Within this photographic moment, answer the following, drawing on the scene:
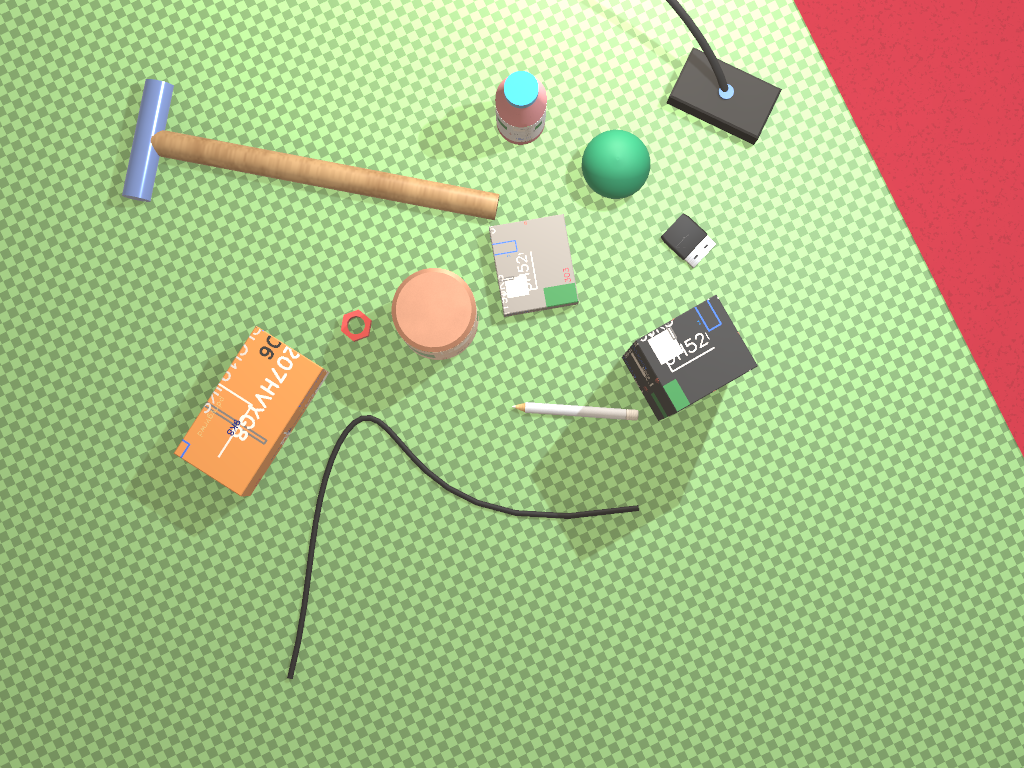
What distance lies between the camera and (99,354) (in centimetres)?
177.8

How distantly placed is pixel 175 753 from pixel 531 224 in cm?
58.6

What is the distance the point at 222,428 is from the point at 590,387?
340 millimetres

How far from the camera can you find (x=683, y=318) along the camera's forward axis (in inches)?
61.95

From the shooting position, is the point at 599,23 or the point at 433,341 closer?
the point at 433,341

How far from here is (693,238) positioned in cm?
177.4

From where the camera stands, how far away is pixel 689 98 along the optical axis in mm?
1755

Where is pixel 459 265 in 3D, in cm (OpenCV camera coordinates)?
(-4.9, -11.0, 178.2)

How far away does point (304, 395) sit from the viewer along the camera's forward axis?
171.2 centimetres

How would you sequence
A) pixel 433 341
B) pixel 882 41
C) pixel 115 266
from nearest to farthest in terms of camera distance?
pixel 433 341, pixel 115 266, pixel 882 41

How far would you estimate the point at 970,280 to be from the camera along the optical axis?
2.717 m

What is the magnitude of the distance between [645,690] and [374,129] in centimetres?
57.8

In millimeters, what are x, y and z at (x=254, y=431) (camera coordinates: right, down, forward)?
(-230, 42, 1710)

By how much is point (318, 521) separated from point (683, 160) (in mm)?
477

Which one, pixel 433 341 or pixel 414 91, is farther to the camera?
pixel 414 91

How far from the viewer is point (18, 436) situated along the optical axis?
177.4cm

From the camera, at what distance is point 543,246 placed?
69.18 inches
